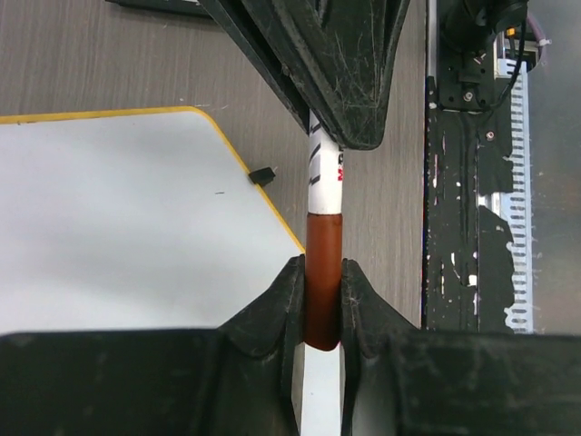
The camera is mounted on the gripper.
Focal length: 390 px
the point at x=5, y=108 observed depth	18.6 in
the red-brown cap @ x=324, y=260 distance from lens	4.5 in
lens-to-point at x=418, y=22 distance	19.0 in
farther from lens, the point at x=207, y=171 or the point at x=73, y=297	The point at x=207, y=171
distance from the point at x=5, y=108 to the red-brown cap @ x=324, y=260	19.9 in
